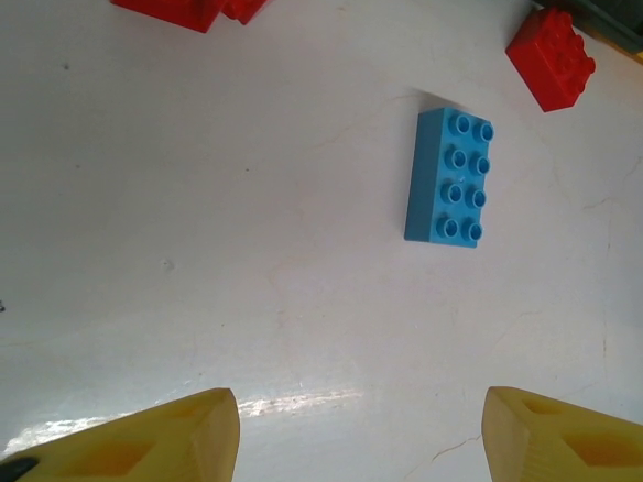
**If the robot picked up the blue lego at (448, 175), would it need to carry it left or right to reach the red lego at (549, 59)?**
Right

**If the gripper were moved 3 inches forward, would its fingertips stop short of the blue lego at (448, 175)? Yes or no?**
Yes

**Looking at the photo, should the gripper move up or down to decrease its distance from the red lego at (549, 59)?**
Up

